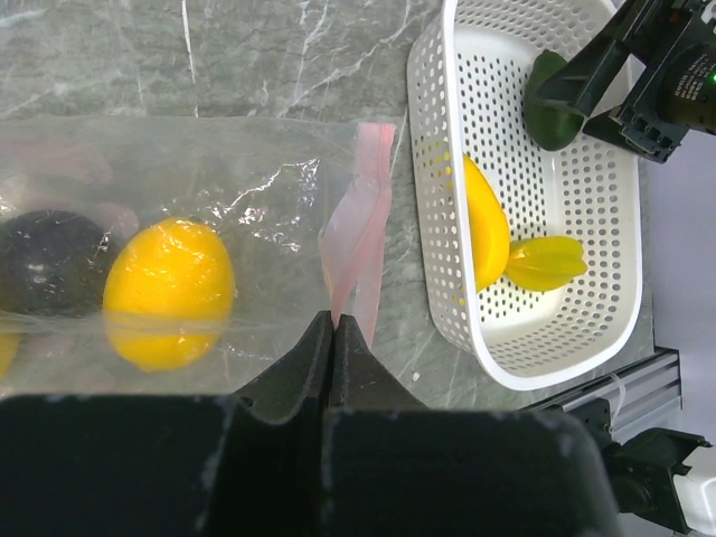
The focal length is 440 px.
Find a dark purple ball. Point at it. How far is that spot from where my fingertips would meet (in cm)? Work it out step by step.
Where the fingertips would meet: at (338, 323), depth ≈ 14.9 cm
Dark purple ball: at (58, 256), depth ≈ 27.7 cm
Ahead = object depth − fingertip depth = 27.7 − 14.9 = 12.8 cm
Right of the fingertips ≈ -18.4 cm
Down from the fingertips ≈ -2.7 cm
Straight-line distance = √(ahead² + right² + down²) = √(12.8² + (-18.4)² + (-2.7)²) = 22.6 cm
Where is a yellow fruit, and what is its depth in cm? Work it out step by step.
Position in the image: (170, 279)
Opposite edges: (136, 364), (202, 223)
Span in pixels = √((202 − 136)² + (364 − 223)²) = 156 px
Actual span ≈ 8.7 cm
Distance = focal length × actual span / span in pixels = 440 × 8.7 / 156 = 24.5 cm
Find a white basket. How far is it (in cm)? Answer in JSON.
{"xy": [535, 340], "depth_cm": 45.4}
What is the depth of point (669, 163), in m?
0.623
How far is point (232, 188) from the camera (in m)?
0.329
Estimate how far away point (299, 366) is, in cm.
9.5
